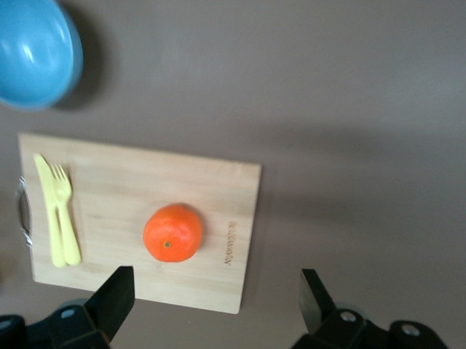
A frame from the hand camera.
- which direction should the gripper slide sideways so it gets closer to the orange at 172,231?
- left
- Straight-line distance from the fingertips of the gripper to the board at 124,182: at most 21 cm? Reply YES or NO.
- NO
